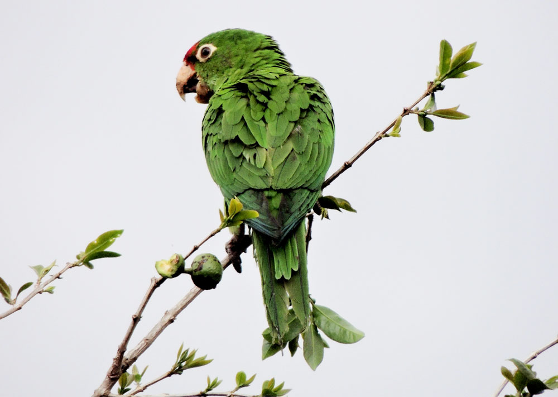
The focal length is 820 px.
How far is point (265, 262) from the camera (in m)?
0.862
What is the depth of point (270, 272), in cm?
85.3
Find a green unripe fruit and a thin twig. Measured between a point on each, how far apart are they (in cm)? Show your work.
Green unripe fruit: pixel (206, 271), depth: about 72.4 cm
Thin twig: pixel (131, 328), depth: about 66.5 cm
Difference across the image: about 6.9 cm
Depth difference = 72.4 - 66.5 = 5.9 cm
Distance = sqrt(difference across the image^2 + depth difference^2) = sqrt(6.9^2 + 5.9^2) = 9.1 cm
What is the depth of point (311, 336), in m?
0.857
